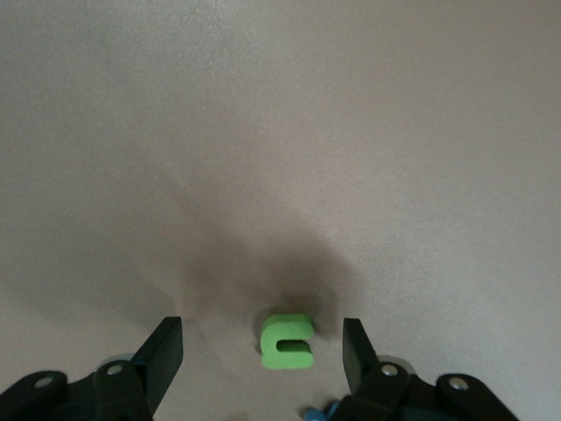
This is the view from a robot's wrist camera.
Query: Seen from the camera, which is farther off, the surface at [465, 396] or the surface at [362, 239]?
Result: It would be the surface at [362, 239].
Query: Where along the depth axis is the bright green letter at [287, 340], counting from the camera, in m?
Result: 0.161 m from the camera.
Query: What's the spatial distance between the bright green letter at [287, 340] and the surface at [171, 338], in m?
Result: About 0.054 m apart.
Query: If you stretched a string from the surface at [235, 304] straight to the surface at [428, 346], how long would it be, in m?
Result: My estimate is 0.095 m.
Query: How much further away from here is the surface at [428, 346] than the surface at [171, 338], in m?
Result: About 0.023 m further away.
Query: Quick one: the surface at [221, 367] or the surface at [366, 24], which is farther out from the camera?
Result: That would be the surface at [221, 367].
Query: what depth is the surface at [235, 304] at
Give it in m.
Result: I'd say 0.158 m.
